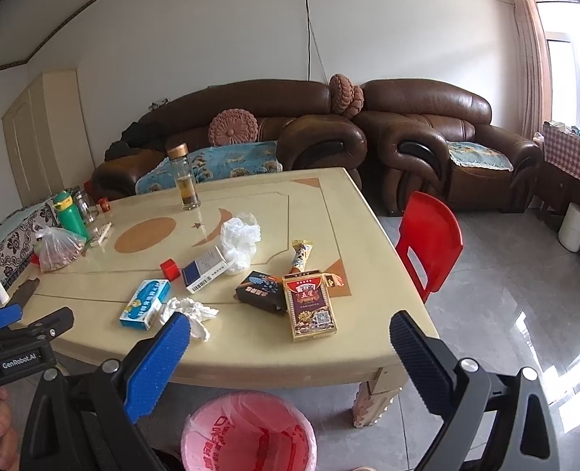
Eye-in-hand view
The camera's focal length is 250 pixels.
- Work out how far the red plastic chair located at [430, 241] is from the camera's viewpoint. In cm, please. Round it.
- ~58 cm
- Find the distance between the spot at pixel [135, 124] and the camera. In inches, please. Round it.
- ~65 in
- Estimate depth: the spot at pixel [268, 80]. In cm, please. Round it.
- ~168 cm
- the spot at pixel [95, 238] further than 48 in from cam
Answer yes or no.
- no
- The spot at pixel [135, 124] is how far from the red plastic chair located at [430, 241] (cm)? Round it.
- ~220 cm
